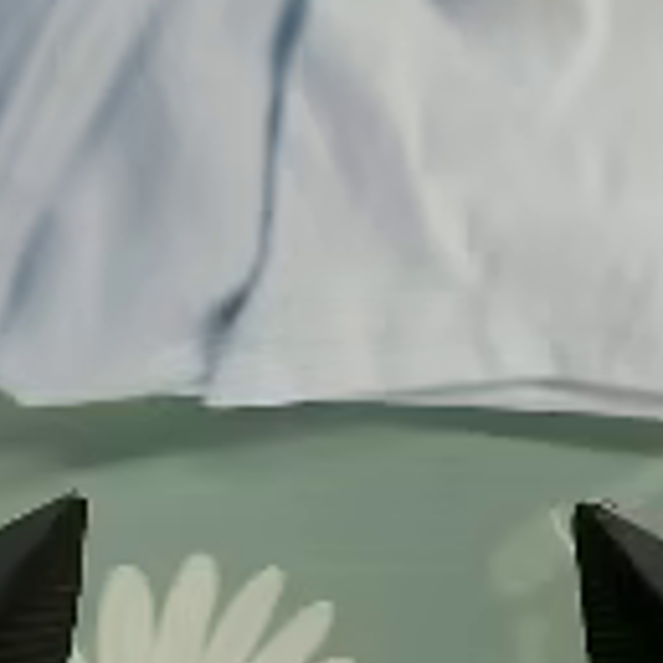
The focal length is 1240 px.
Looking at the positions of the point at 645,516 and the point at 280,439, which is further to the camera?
the point at 645,516

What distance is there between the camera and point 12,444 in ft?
0.822

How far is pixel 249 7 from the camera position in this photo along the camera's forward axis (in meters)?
0.267

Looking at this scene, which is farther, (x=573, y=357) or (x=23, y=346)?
(x=573, y=357)

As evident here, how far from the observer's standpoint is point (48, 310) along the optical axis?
25.1 centimetres

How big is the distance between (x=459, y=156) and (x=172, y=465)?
10.7 cm

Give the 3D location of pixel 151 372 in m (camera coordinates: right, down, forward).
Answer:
(-0.039, 0.009, 0.269)

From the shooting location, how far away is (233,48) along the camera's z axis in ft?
0.876

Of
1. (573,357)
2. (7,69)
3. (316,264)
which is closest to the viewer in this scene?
(7,69)

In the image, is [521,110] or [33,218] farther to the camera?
[521,110]

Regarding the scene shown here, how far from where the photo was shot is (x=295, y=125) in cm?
28.0

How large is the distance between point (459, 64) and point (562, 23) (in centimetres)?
3.8

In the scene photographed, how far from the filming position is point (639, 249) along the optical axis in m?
0.361

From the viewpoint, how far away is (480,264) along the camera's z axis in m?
0.323

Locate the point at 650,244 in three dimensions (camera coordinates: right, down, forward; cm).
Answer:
(9.4, -2.6, 36.3)

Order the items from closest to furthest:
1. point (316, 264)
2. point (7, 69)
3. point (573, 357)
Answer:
1. point (7, 69)
2. point (316, 264)
3. point (573, 357)

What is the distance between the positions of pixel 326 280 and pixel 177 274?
0.041m

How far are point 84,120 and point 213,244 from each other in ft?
0.133

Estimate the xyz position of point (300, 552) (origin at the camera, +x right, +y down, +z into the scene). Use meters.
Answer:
(-0.008, 0.054, 0.302)

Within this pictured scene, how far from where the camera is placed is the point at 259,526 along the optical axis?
0.293 meters

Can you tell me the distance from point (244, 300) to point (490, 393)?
86 millimetres

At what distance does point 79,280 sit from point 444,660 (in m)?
0.156

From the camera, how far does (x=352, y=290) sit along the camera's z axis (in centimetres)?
29.9
